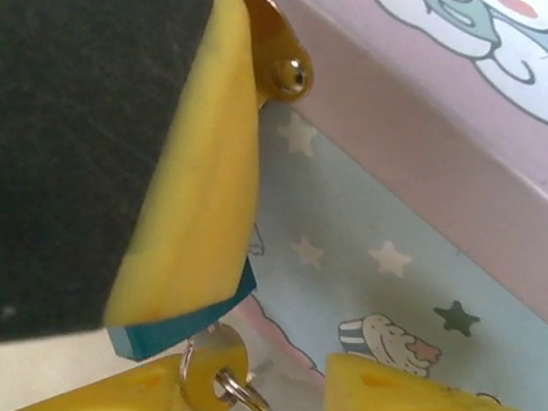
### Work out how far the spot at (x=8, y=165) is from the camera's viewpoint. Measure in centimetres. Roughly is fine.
4

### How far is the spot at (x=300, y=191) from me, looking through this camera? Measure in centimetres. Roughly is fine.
9

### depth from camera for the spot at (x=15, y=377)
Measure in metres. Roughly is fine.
0.14

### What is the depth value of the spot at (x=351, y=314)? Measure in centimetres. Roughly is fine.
10

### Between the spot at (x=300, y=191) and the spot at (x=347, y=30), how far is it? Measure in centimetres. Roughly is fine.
3

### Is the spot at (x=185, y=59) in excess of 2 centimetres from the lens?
Yes.

